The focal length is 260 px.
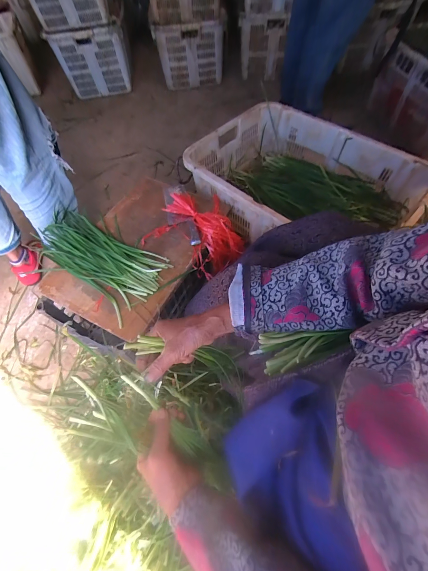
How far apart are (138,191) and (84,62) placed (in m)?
1.73

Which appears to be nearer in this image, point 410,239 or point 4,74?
point 410,239

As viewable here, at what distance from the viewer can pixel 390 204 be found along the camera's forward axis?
895mm

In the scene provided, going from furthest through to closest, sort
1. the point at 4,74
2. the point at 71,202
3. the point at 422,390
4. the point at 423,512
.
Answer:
the point at 71,202 → the point at 4,74 → the point at 422,390 → the point at 423,512

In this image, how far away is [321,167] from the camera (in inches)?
39.93

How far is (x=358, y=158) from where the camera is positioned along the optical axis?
35.90 inches

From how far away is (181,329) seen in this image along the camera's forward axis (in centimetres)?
38.3

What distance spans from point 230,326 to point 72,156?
5.288 feet

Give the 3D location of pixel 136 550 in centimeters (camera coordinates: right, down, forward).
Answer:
(-15.7, 53.5, 51.9)

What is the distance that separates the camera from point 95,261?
723 mm

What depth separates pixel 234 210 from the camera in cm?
87.0

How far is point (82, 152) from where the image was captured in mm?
1507

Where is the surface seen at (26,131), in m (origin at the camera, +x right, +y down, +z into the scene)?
(-0.517, -0.425, 0.709)

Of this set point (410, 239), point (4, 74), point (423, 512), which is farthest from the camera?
point (4, 74)

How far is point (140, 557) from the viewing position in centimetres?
51.0

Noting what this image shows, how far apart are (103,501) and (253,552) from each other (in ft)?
1.71

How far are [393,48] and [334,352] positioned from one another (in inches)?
69.36

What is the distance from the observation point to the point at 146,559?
0.51 m

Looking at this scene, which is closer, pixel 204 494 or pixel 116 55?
pixel 204 494

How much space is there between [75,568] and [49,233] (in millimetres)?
845

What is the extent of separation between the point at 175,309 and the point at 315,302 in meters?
0.56

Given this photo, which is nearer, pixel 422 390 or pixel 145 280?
pixel 422 390

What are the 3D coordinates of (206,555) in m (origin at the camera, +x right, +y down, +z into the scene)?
(-0.008, 0.313, 0.297)
